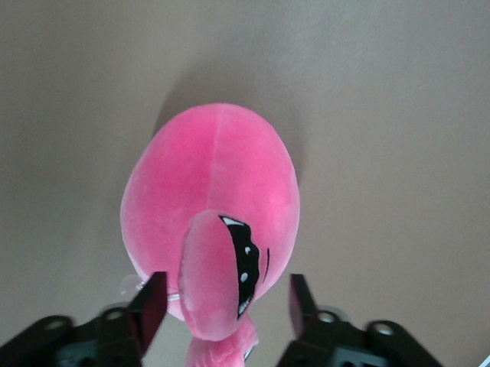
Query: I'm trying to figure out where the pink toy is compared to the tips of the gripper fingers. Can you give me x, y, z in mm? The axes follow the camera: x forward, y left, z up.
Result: (3, 11, 50)
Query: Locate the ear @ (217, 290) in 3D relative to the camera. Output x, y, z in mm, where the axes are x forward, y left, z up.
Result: (135, 14, -47)
